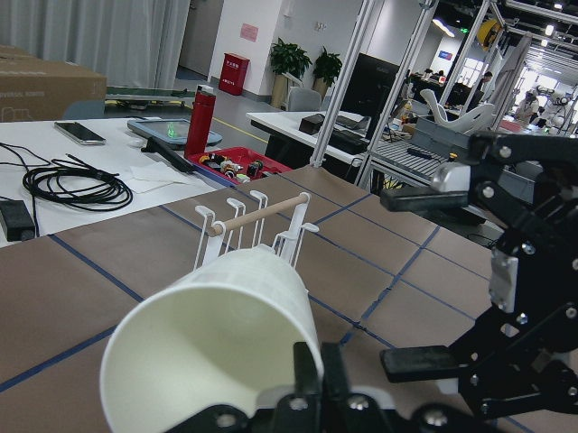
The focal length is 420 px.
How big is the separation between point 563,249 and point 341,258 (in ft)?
2.378

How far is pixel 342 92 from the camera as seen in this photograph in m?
1.323

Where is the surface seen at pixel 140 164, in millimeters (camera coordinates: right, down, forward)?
(-440, -157, 1223)

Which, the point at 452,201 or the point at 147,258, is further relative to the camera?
the point at 147,258

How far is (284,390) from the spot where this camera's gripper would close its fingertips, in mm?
52

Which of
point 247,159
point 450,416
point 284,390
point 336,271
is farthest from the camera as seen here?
point 247,159

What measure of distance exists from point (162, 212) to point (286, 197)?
1.252ft

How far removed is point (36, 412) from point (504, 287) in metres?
0.452

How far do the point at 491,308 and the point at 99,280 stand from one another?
1.845 ft

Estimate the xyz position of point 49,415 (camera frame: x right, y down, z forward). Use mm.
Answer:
(-245, 200, 423)

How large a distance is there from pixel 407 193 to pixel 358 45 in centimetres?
118.4

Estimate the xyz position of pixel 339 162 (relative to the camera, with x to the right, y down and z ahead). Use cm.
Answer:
(23.2, -26.9, 202.8)

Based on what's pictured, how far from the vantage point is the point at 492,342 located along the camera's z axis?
0.719 feet

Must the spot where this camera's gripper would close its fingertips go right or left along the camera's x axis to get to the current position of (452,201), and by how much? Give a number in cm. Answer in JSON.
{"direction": "right", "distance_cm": 6.1}

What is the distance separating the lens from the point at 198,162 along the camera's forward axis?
4.253 feet

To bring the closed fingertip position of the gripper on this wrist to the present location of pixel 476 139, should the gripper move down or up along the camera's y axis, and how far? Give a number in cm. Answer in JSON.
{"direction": "up", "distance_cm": 9.4}

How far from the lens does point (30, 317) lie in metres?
0.524

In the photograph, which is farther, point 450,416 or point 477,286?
point 477,286

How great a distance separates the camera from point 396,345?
0.704 metres

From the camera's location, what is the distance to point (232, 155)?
1.486 metres

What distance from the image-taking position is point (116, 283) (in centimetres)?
63.0

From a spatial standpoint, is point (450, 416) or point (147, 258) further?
point (147, 258)

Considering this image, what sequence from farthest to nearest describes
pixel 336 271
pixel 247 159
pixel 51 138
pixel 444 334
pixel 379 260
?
1. pixel 247 159
2. pixel 51 138
3. pixel 379 260
4. pixel 336 271
5. pixel 444 334

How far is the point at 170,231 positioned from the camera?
2.645 feet

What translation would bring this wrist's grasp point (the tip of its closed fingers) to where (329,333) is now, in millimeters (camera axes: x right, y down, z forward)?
(49, 129, 518)

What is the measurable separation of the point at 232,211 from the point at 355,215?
38.3 cm

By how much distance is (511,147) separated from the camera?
0.189 metres
